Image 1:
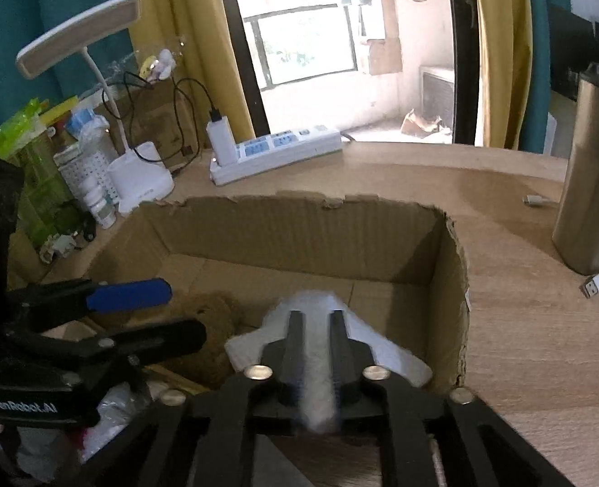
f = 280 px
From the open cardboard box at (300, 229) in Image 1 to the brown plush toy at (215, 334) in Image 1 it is 91 mm.
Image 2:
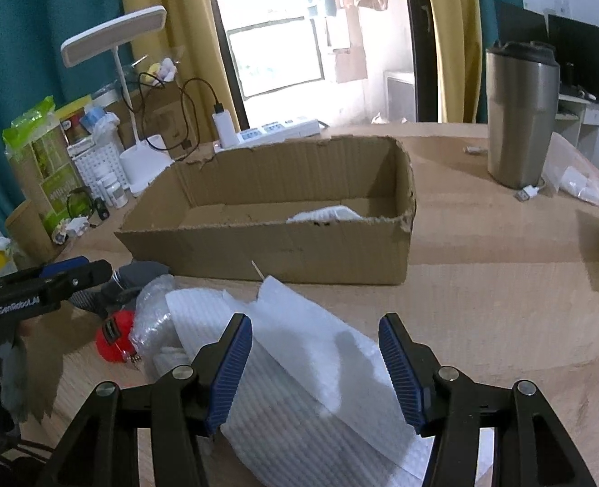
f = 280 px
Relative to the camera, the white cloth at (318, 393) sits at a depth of 126 mm.
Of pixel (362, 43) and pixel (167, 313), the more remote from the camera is pixel (362, 43).
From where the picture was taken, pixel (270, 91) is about 2110 mm away.
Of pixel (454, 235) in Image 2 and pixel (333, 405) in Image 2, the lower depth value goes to pixel (333, 405) in Image 2.
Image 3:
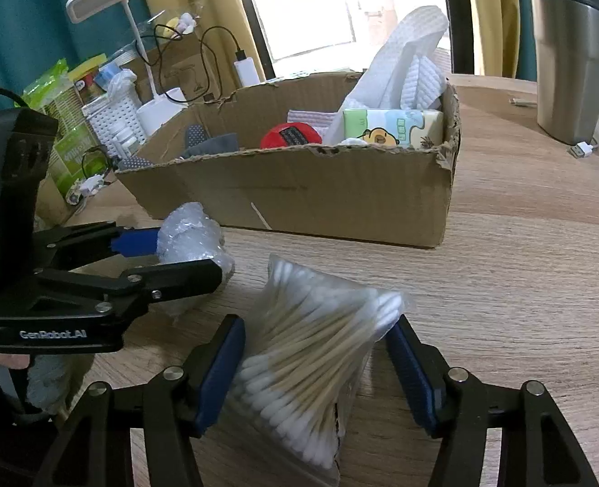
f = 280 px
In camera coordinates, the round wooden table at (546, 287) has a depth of 106 mm.
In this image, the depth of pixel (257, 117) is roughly 257 mm.
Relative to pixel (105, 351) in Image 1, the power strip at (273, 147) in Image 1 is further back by 282 mm.
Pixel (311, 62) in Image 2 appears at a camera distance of 2029 mm.
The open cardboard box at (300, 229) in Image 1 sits 192 mm from the camera.
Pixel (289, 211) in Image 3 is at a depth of 164 mm.
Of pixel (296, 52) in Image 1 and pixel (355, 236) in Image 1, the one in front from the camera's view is pixel (355, 236) in Image 1.
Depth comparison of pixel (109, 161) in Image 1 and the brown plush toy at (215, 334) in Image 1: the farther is pixel (109, 161) in Image 1.
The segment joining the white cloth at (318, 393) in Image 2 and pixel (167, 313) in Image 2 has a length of 107 mm.
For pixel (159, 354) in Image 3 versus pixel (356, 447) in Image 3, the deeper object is pixel (159, 354) in Image 3.
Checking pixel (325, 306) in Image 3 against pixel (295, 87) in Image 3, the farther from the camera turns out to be pixel (295, 87) in Image 3.
